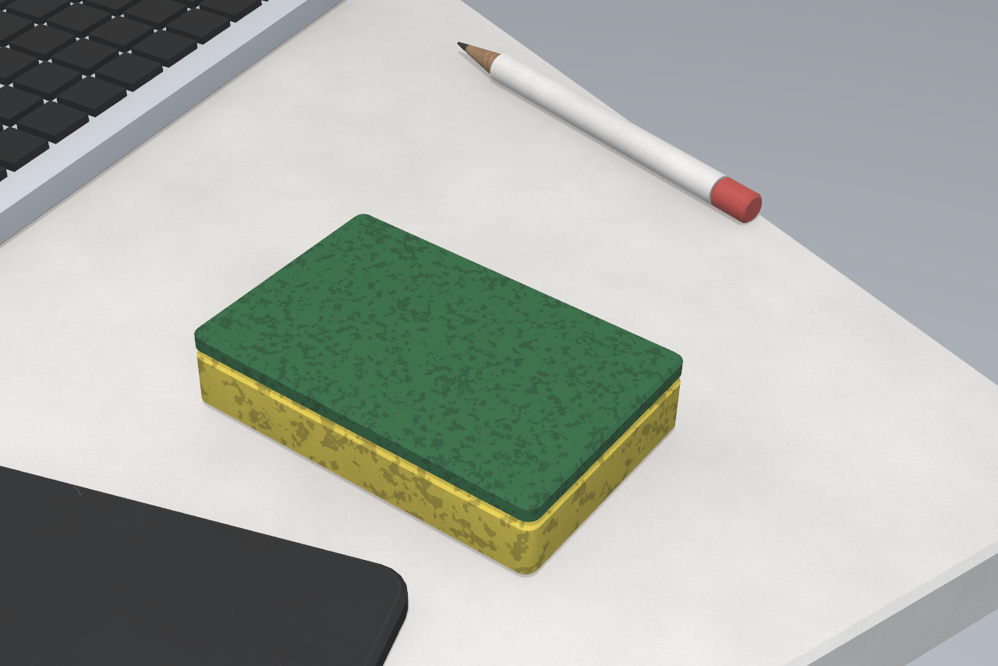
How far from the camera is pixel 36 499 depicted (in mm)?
403

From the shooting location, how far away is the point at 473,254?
0.50 metres

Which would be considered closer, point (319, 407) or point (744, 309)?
point (319, 407)

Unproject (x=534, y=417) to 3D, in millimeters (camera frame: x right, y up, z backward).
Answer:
(9, -21, -405)

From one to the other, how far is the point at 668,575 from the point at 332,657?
0.09 metres

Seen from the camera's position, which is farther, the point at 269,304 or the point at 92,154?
the point at 92,154

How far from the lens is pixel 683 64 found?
198.6 centimetres

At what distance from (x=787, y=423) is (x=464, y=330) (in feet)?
0.30

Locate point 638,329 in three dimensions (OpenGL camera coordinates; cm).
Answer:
(4.1, 0.1, -47.4)

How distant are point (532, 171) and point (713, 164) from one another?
130.1 cm

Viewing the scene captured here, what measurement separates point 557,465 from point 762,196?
141.1 centimetres

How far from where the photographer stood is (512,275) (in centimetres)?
49.3

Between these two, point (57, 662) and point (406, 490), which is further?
point (406, 490)

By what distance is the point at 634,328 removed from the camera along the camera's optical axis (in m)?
0.47

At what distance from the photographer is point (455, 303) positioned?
44.1 centimetres

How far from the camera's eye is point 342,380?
16.33 inches

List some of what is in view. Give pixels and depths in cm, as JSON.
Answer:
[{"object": "pen", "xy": [621, 134], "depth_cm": 54.1}]

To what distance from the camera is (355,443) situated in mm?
409
